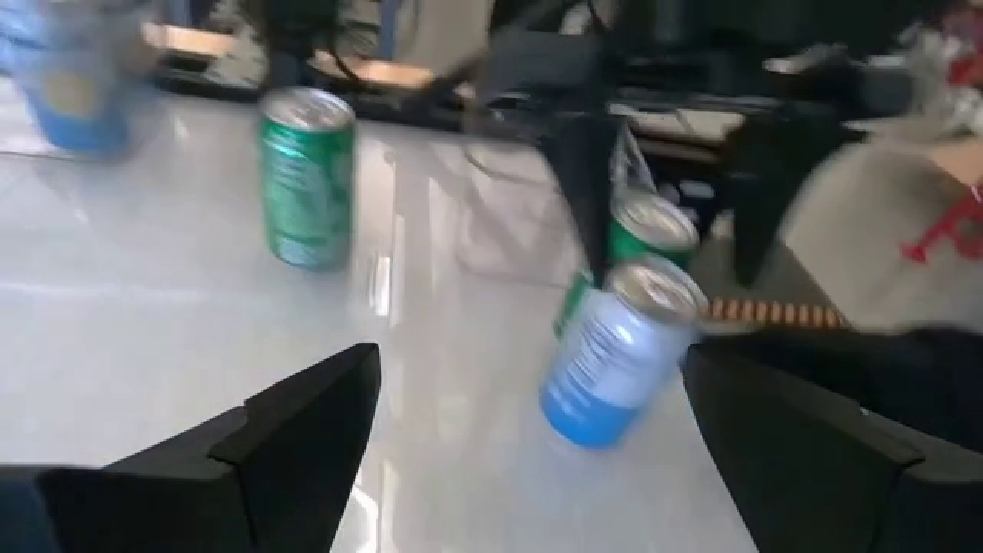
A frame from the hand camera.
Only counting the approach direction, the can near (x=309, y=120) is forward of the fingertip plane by 24.5 centimetres.
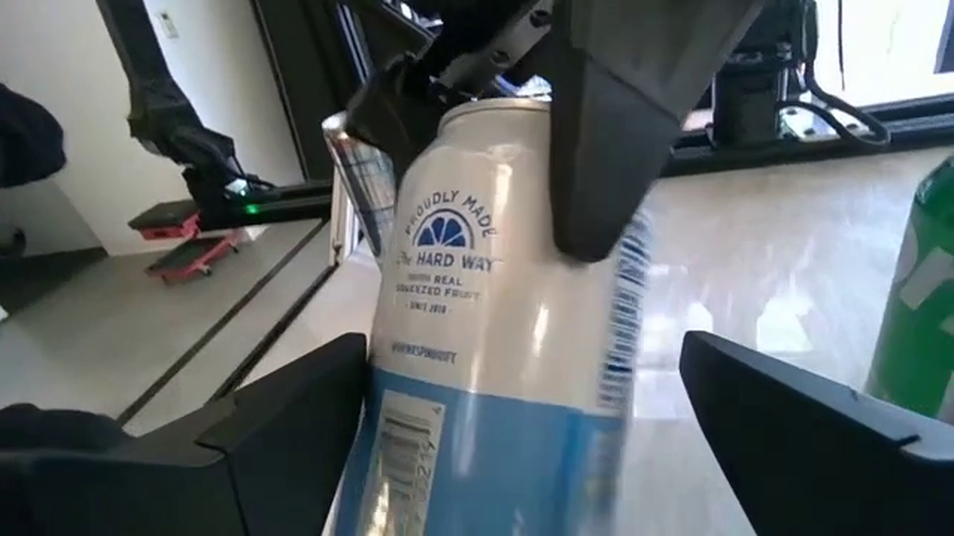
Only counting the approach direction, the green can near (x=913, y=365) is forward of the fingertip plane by 4.6 centimetres.
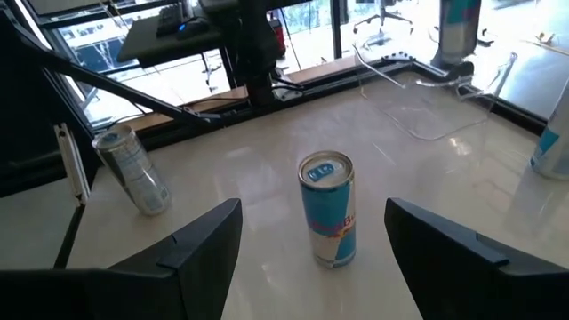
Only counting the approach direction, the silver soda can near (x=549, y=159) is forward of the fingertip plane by 24.8 centimetres.
